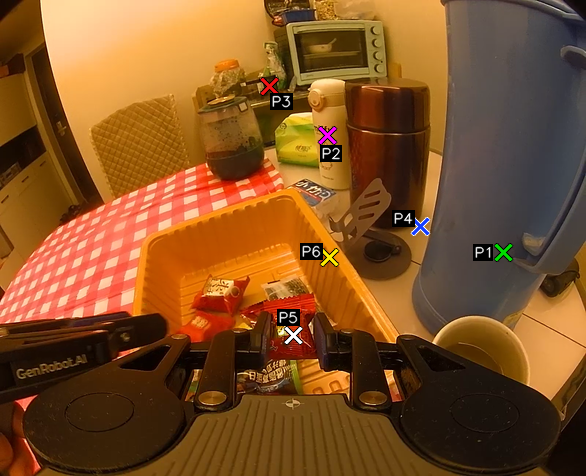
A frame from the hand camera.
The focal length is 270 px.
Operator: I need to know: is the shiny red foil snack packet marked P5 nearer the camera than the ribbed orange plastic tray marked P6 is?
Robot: Yep.
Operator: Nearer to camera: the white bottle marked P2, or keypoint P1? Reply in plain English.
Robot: Measured from the camera, the closer of the white bottle marked P2 and keypoint P1 is keypoint P1.
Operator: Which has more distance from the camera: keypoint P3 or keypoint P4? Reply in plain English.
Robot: Of keypoint P4 and keypoint P3, the more remote from the camera is keypoint P3.
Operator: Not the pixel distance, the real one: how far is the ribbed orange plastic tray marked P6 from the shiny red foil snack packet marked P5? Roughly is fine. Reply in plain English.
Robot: The vector from the ribbed orange plastic tray marked P6 to the shiny red foil snack packet marked P5 has a length of 139 mm.
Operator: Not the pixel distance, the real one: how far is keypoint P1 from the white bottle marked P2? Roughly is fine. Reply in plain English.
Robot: Measured point to point, keypoint P1 and the white bottle marked P2 are 321 mm apart.
